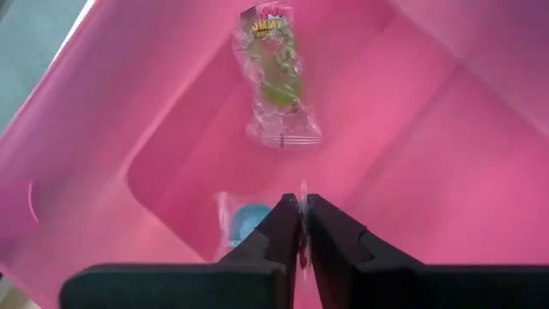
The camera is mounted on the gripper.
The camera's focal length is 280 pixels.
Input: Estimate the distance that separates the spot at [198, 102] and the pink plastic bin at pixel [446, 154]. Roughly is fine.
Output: About 5 in
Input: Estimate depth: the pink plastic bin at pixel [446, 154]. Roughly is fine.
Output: About 5 in
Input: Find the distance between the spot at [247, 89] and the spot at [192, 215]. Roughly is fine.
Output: About 3 in
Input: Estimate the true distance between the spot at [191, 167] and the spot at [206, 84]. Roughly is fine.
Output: About 2 in
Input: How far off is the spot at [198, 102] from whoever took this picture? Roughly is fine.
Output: About 6 in
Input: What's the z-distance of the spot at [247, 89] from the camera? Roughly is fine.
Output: About 6 in
